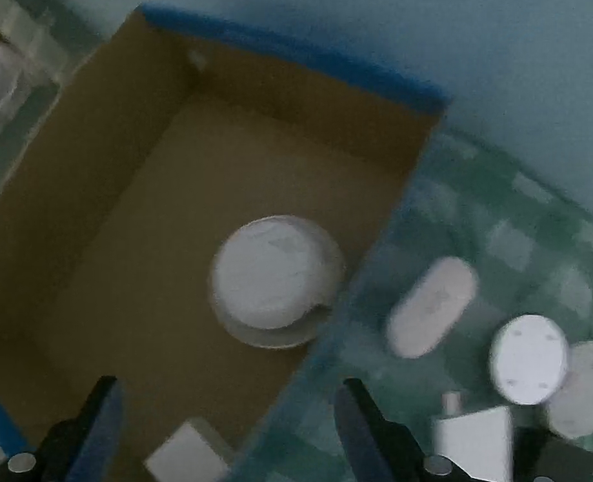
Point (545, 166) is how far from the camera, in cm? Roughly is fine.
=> 26cm
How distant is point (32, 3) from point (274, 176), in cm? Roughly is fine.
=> 46cm
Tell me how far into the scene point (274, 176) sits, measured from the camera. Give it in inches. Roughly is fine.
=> 12in
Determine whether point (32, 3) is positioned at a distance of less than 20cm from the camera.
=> nope
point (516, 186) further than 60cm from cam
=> nope
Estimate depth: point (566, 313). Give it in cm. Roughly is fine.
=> 24cm
